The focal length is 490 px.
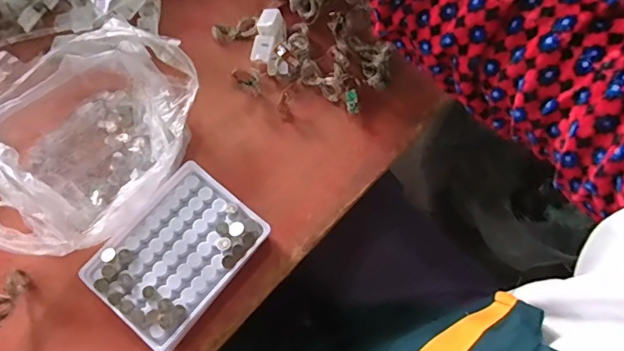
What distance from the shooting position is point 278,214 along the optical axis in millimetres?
425

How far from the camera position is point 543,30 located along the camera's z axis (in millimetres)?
323

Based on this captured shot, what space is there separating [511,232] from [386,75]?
420 millimetres

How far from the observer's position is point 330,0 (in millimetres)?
480

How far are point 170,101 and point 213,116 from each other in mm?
48

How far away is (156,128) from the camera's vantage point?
42.8cm

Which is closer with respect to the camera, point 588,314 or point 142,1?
point 588,314

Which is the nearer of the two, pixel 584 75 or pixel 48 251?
pixel 584 75

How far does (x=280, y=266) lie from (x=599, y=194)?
0.23 meters

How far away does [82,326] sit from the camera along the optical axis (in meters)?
0.39

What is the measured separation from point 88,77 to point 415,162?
673 mm

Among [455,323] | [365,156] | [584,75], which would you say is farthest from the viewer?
[365,156]

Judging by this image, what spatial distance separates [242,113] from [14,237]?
0.22m

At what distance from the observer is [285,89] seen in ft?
1.53

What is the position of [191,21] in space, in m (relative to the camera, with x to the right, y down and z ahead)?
(-0.120, -0.152, 0.491)

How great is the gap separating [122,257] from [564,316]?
0.31 meters

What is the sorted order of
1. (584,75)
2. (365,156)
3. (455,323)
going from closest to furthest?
1. (584,75)
2. (455,323)
3. (365,156)

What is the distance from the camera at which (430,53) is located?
0.37 metres

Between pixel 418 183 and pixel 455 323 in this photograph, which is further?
pixel 418 183

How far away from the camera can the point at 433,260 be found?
50.1cm

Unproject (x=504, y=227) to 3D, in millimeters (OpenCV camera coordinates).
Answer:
(291, 80, 767)

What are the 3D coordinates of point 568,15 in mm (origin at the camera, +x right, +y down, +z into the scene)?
(157, -98, 318)

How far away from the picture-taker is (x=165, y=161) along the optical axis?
403 millimetres
